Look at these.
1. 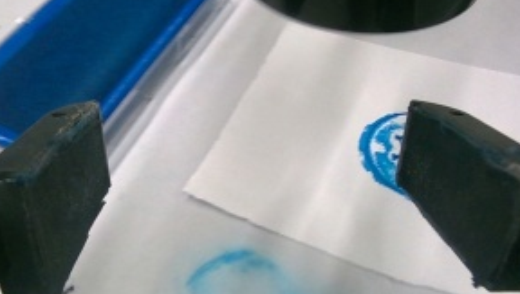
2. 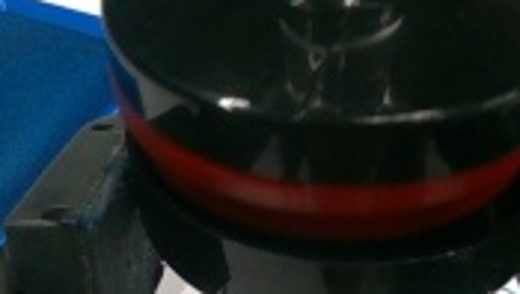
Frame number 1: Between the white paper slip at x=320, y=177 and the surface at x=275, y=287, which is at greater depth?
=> Seen from the camera, of the white paper slip at x=320, y=177 and the surface at x=275, y=287 the further one is the white paper slip at x=320, y=177.
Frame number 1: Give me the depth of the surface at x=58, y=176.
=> The image puts the surface at x=58, y=176 at a depth of 7.4 cm.
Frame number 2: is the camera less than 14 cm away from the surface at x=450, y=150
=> yes
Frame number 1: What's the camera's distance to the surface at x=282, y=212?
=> The camera sees the surface at x=282, y=212 at a depth of 14.7 cm.
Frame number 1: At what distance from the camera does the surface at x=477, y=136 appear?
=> The depth of the surface at x=477, y=136 is 8.2 cm.
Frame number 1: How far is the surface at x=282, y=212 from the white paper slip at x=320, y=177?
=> The estimated distance from the white paper slip at x=320, y=177 to the surface at x=282, y=212 is 2.0 cm.
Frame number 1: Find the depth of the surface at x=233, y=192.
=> The range from the camera to the surface at x=233, y=192 is 15.2 cm.
